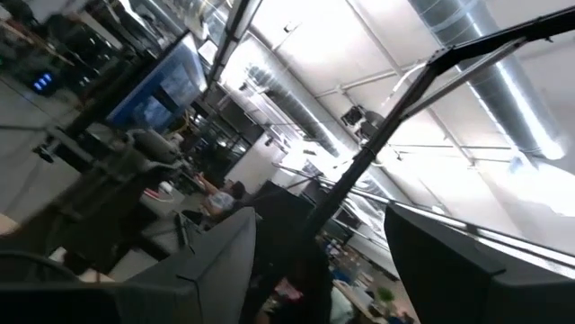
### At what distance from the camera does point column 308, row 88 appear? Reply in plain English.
Depth: 4.93 m.

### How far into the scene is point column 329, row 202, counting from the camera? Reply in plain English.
The depth is 0.74 m.

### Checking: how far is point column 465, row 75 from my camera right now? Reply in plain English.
I'd estimate 0.69 m.

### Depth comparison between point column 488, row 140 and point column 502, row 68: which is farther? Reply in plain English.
It's point column 488, row 140.

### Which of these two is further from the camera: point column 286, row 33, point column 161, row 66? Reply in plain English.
Point column 286, row 33.

